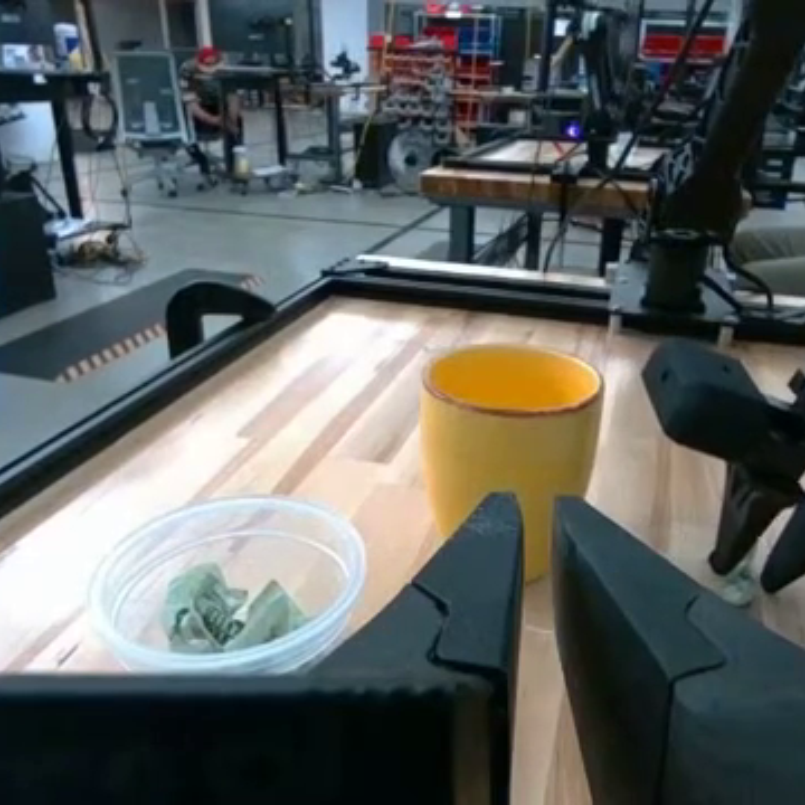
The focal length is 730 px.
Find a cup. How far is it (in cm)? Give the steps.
Pixel: (508, 417)
Opposite edges: (421, 442), (588, 476)
Span in the image = sqrt((588 - 421)**2 + (476 - 442)**2) = 170 px
Actual span ~ 7.9 cm
Depth = focal length * actual span / span in the image = 730 * 7.9 / 170 = 33.9 cm
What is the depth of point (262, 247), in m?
3.707
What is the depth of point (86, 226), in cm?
378.7
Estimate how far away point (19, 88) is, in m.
3.135
